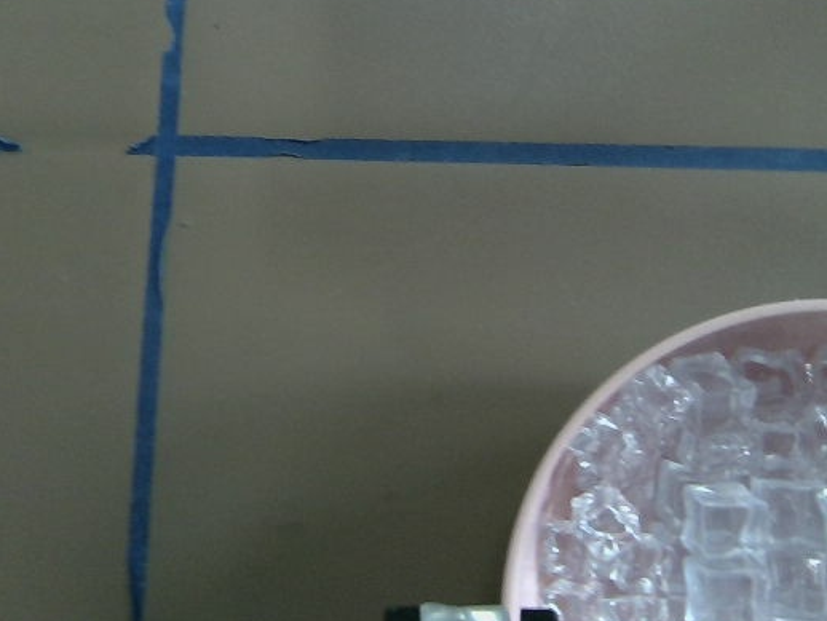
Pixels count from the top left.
breadth of the ice seen at (x=727, y=519): 1.1 inches.
the ice seen at (x=727, y=519) distance from viewpoint: 10.3 inches.
